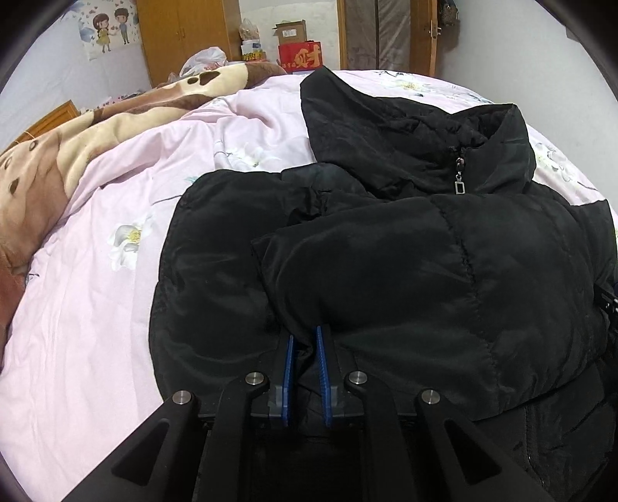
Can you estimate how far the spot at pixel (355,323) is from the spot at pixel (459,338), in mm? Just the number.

53

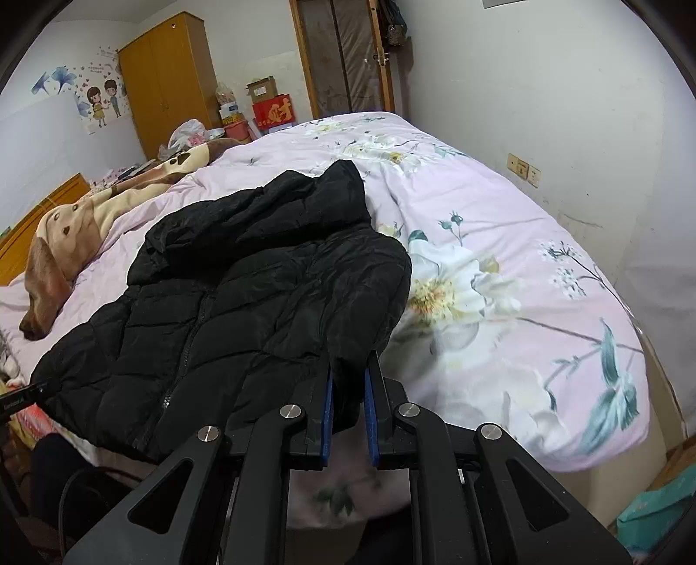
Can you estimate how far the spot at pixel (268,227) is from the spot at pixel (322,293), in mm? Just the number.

147

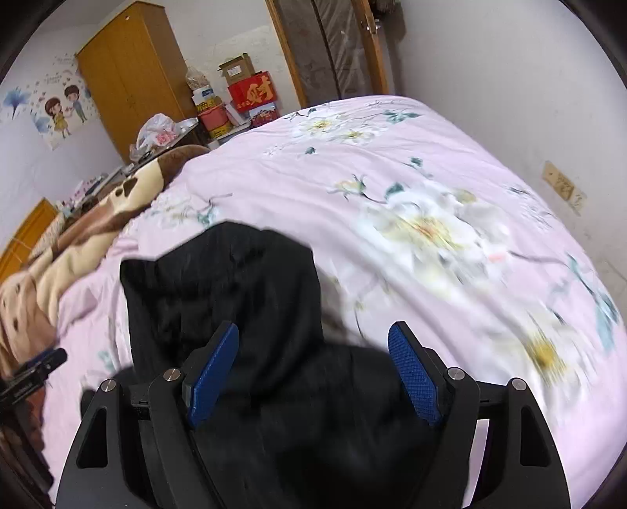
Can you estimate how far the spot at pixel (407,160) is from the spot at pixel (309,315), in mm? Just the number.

333

